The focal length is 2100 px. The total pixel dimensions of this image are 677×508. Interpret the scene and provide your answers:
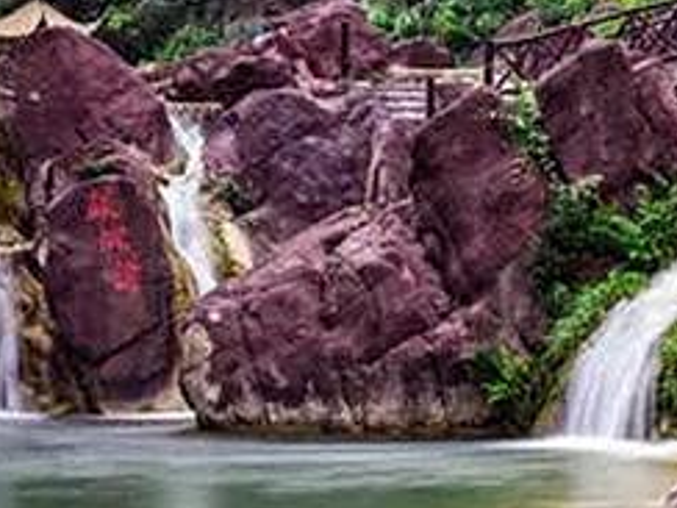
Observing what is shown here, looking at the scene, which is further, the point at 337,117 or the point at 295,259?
the point at 337,117

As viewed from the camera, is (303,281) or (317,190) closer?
(303,281)

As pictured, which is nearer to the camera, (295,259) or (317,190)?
(295,259)

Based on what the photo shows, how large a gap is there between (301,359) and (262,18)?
3403 cm

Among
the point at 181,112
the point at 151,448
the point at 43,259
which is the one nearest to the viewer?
the point at 151,448

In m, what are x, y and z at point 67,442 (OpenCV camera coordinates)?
(-2.77, 1.93, 21.46)

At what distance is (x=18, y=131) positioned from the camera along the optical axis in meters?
30.1

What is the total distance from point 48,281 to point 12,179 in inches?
188

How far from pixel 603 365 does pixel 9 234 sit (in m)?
11.4

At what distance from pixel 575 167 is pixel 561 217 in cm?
68

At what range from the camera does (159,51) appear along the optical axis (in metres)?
55.1

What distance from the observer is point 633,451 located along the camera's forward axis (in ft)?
63.6

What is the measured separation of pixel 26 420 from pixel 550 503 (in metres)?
10.8

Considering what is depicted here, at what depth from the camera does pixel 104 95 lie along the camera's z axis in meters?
30.4

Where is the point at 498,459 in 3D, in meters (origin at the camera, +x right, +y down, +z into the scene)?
(1.41, 1.82, 18.79)

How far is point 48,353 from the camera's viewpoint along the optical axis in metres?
26.0

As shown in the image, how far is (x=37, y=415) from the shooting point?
25.4m

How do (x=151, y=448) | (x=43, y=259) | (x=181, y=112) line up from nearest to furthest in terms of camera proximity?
(x=151, y=448) → (x=43, y=259) → (x=181, y=112)

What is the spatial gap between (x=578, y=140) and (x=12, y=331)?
7.76 meters

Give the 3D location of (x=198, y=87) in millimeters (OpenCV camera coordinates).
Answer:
(-2277, -2706, 34045)

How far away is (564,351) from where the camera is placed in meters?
21.5

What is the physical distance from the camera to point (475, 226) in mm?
22219

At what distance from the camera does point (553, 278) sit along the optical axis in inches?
871
